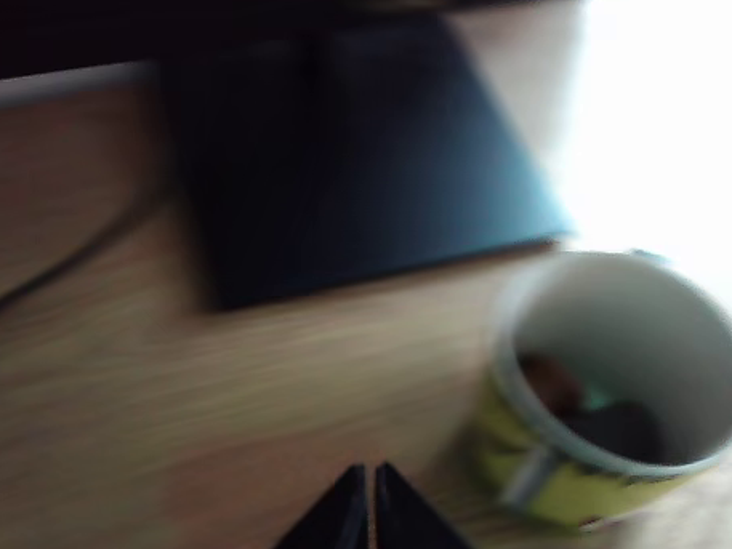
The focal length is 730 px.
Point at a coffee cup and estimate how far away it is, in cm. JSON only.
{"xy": [617, 389], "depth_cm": 31.6}
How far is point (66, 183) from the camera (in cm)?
41.6
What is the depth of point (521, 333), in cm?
29.1
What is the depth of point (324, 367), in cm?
33.9
